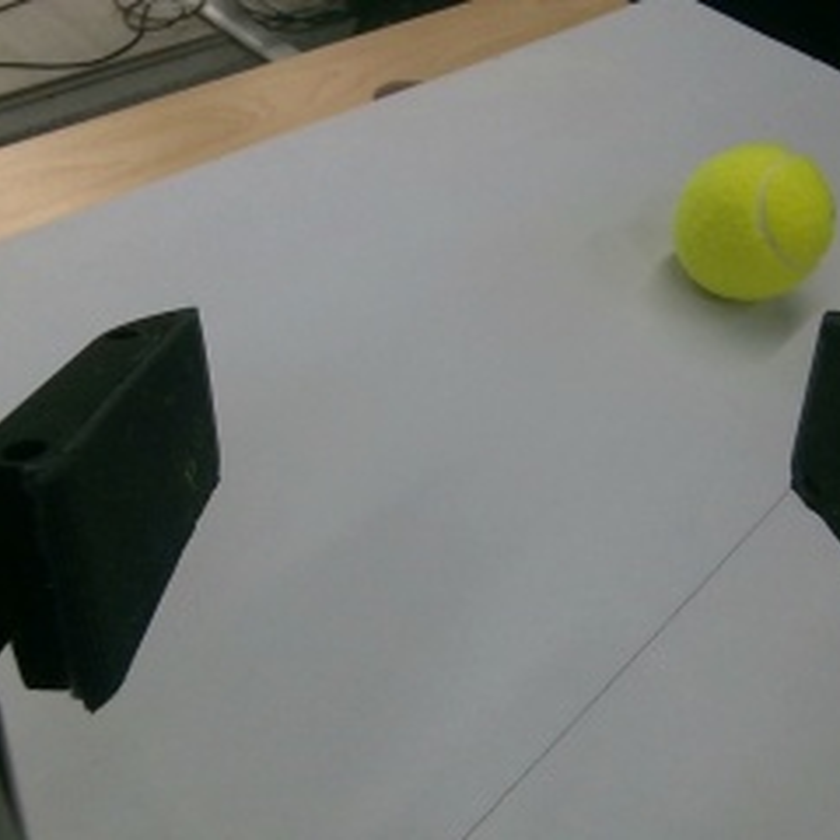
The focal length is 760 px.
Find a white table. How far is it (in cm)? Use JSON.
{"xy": [418, 435], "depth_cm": 27.9}
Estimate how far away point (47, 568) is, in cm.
7.0
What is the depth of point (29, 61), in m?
1.716
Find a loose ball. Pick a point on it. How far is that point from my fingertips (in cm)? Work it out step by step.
Where the fingertips would meet: pixel (491, 387), depth ≈ 10.8 cm
Loose ball: pixel (757, 218), depth ≈ 30.5 cm
Forward = object depth − fingertip depth = 30.5 − 10.8 = 19.7 cm
Right of the fingertips ≈ 11.6 cm
Down from the fingertips ≈ -7.7 cm
Distance = √(forward² + right² + down²) = √(19.7² + 11.6² + (-7.7)²) = 24.1 cm
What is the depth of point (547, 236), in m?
0.366
